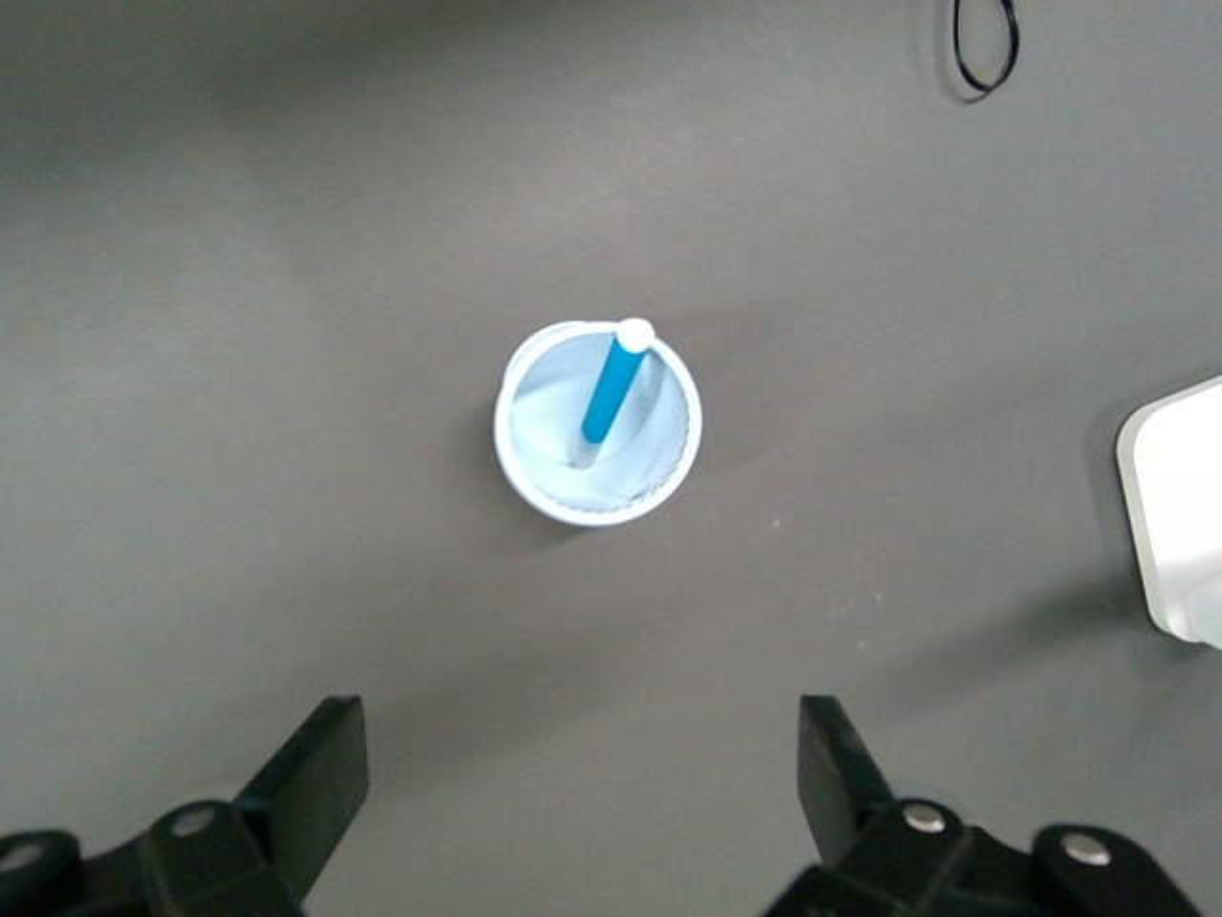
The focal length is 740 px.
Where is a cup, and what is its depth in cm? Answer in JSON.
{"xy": [646, 457], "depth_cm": 37.6}
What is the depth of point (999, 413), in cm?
45.4
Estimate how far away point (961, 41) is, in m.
0.408
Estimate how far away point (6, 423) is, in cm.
37.7
